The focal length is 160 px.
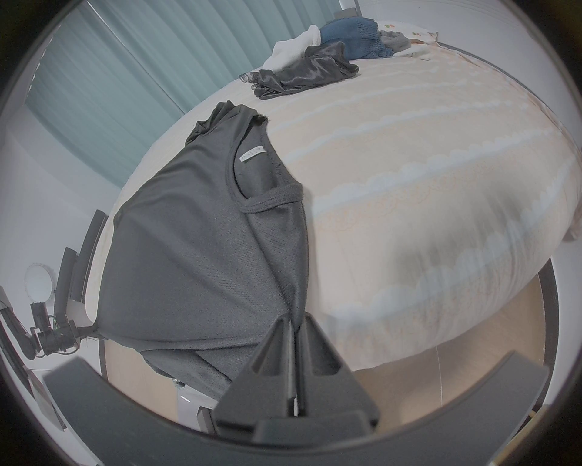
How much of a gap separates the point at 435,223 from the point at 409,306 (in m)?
0.055

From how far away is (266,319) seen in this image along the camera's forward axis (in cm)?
9.0

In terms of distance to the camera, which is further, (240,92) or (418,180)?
(240,92)

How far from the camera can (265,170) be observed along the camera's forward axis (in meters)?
0.148

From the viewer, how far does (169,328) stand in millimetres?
111

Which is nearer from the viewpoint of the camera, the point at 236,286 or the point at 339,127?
the point at 236,286

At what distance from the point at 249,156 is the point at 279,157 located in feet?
0.117

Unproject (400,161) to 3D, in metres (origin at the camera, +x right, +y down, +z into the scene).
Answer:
(0.090, -0.059, 0.106)

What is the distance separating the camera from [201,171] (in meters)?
0.197

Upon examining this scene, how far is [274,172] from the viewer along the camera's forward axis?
14.8cm

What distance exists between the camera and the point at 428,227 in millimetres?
80

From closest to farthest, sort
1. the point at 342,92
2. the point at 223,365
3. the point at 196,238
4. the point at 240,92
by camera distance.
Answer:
1. the point at 223,365
2. the point at 196,238
3. the point at 342,92
4. the point at 240,92

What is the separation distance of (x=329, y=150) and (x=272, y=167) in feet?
0.190

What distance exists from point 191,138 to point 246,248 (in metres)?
0.381

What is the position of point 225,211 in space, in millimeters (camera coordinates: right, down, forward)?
(-61, -21, 142)

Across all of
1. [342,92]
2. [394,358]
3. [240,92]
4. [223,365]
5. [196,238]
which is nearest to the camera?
[394,358]

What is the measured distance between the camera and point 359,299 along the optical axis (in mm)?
82

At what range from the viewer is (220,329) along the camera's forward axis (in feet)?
0.319

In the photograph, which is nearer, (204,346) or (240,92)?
(204,346)

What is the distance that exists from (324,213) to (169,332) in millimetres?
175

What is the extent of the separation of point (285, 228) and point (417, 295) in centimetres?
9.1

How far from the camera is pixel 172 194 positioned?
20.0 centimetres

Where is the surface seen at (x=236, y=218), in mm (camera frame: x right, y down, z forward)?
(-47, -13, 133)
